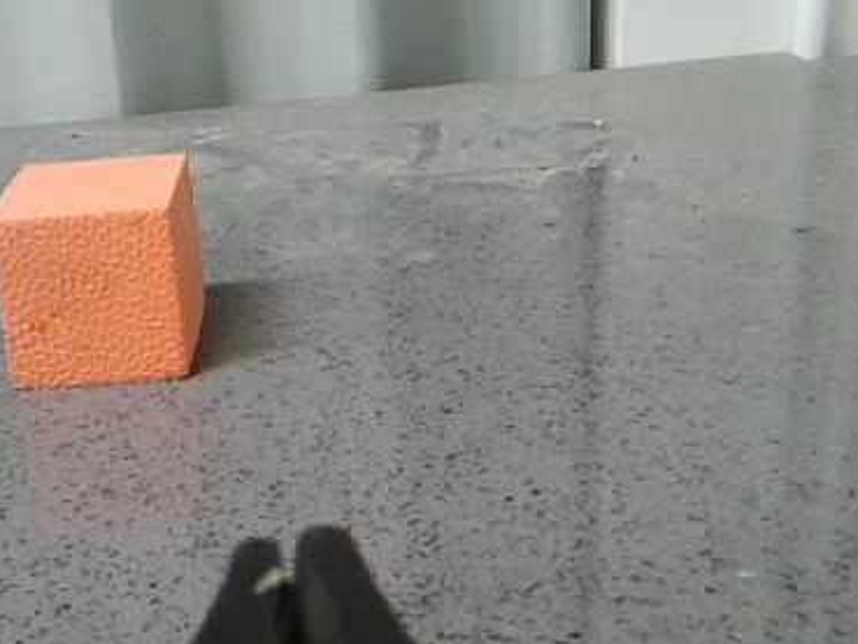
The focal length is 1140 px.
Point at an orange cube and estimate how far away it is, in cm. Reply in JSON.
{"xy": [91, 240], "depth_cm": 35.9}
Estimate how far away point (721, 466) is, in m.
0.305
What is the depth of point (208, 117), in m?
0.716
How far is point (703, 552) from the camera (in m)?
0.272
